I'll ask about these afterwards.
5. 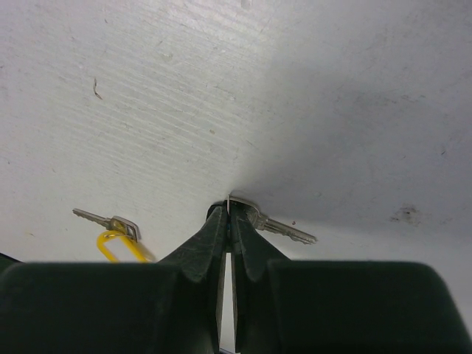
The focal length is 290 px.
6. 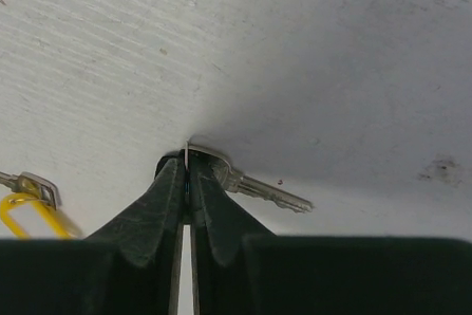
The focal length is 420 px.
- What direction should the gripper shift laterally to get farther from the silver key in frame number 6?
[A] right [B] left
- [A]
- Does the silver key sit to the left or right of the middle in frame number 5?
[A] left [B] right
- [A]
